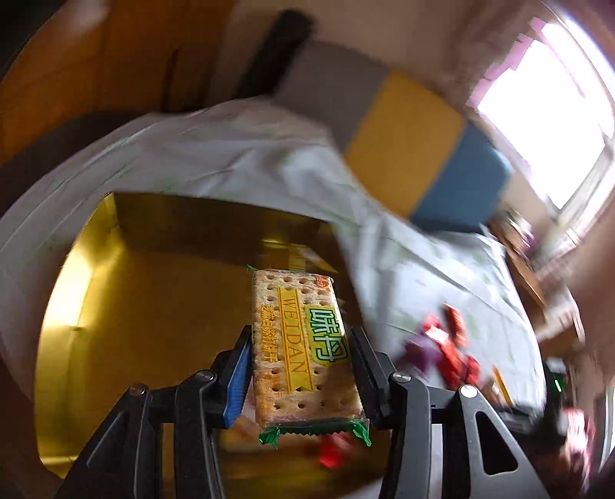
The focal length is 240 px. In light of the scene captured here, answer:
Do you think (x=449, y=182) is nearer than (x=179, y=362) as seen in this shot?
No

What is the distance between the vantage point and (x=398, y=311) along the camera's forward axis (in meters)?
0.303

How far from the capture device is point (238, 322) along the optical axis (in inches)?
8.39

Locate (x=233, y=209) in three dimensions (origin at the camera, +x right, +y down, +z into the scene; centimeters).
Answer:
(-7.3, -6.3, 23.8)

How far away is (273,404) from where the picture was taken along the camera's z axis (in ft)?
0.277

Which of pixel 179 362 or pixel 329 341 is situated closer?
pixel 329 341

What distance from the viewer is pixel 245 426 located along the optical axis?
0.466 feet

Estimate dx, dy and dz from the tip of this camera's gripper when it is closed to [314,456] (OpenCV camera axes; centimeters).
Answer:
(1.1, 12.8, 2.6)

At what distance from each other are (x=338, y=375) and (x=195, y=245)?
213mm

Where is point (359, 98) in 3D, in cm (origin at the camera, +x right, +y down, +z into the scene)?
(22.2, -65.6, 71.6)

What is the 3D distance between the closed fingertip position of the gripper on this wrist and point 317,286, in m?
0.026

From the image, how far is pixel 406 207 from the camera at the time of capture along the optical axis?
0.929 meters

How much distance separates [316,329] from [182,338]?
0.445 feet

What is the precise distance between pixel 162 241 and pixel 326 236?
0.191 meters

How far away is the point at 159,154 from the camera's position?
315 millimetres

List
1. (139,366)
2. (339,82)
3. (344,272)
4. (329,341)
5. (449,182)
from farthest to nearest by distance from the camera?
(449,182), (339,82), (344,272), (139,366), (329,341)

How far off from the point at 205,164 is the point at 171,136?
138mm

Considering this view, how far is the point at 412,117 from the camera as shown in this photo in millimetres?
713

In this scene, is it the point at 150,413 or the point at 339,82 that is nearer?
the point at 150,413

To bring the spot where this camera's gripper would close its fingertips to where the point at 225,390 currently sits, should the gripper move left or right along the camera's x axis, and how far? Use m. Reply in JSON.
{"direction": "left", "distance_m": 0.026}

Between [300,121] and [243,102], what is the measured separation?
208 mm

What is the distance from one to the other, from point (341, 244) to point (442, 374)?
234 mm

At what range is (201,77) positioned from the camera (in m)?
0.853

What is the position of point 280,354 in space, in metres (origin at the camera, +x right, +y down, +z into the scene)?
(-0.010, 0.039, 0.101)

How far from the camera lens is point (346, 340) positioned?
11.1 centimetres

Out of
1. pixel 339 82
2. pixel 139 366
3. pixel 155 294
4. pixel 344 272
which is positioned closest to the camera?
pixel 139 366

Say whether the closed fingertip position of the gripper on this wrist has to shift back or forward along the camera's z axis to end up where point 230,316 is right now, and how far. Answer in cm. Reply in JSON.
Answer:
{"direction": "forward", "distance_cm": 8.2}
